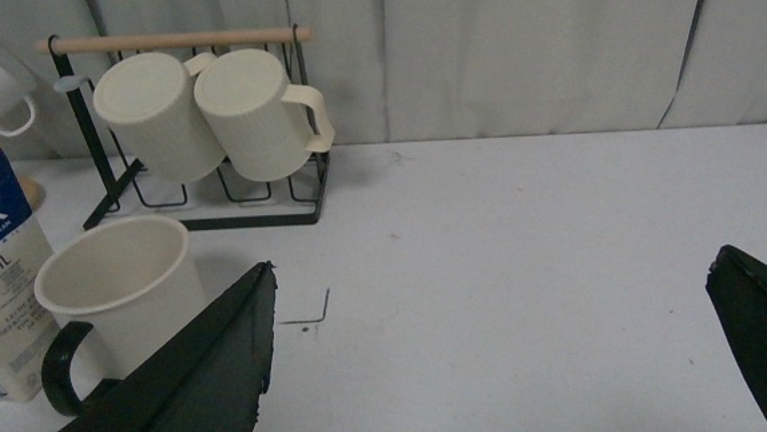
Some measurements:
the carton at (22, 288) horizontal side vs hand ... left
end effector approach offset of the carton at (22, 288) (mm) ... 173
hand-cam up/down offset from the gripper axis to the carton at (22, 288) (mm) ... down: 182
